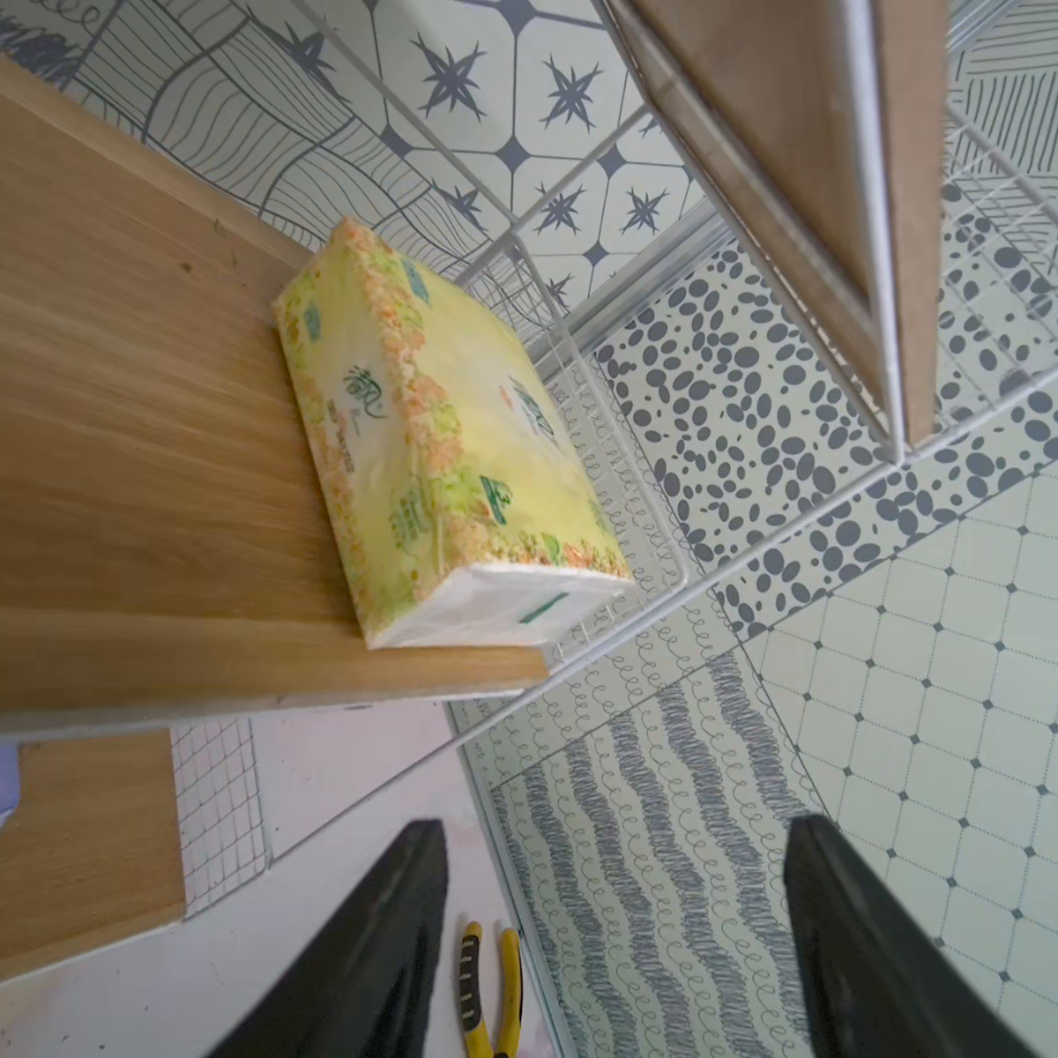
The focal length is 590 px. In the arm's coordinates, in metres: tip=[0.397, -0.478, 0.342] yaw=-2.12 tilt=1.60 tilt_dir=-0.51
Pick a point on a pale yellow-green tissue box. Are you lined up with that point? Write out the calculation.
Pale yellow-green tissue box: pixel (441, 439)
Going straight down, the gripper lands at: (347, 1014)
Error right in the image ≈ -0.059 m (measured in the arm's xy plane; from this camera angle, the point appears right of the landing spot)
Error up in the image ≈ 0.087 m
Image right, in the arm's axes = (cos(yaw), sin(yaw)) = (cos(-2.12), sin(-2.12)) = (-0.522, -0.853)
Image up, in the arm's axes = (-sin(yaw), cos(yaw)) = (0.853, -0.522)
Move = error right × image right + error up × image up = -0.059 × (-0.522, -0.853) + 0.087 × (0.853, -0.522) = (0.105, 0.005) m
Target = tip + move = (0.397, -0.478) + (0.105, 0.005) = (0.502, -0.473) m
Distance to move = √(0.105² + 0.005²) = 0.105 m
Lined up (within 0.02 m)? 0.105 ≥ 0.02, so no
